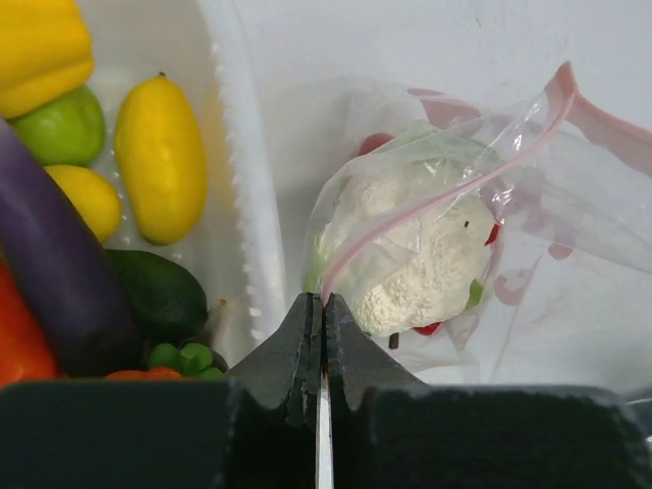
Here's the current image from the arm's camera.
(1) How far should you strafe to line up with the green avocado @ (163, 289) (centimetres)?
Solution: 10.9 centimetres left to line up with the green avocado @ (163, 289).
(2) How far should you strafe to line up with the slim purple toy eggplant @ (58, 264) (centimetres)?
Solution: 14.1 centimetres left to line up with the slim purple toy eggplant @ (58, 264).
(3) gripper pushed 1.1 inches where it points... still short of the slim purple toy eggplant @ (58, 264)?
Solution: yep
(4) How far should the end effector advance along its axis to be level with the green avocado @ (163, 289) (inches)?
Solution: 3.5 inches ahead.
